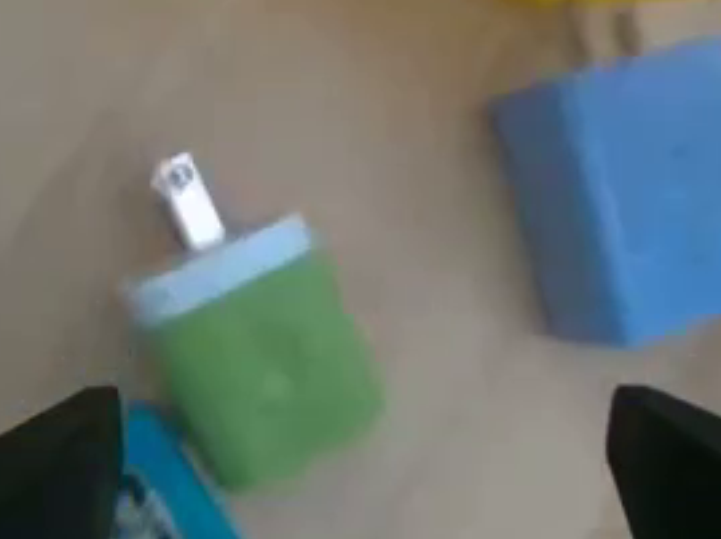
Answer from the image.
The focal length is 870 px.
- Suppose a calibration error shifted a marker from the blue plug block near (631, 135) to the green block near (255, 339). In which direction is the shift, left or right?
[A] left
[B] right
- A
- Coming at the green block near (255, 339) from the side opposite the blue plug block near (631, 135): is that the left or right in the camera image?
[A] right
[B] left
- B
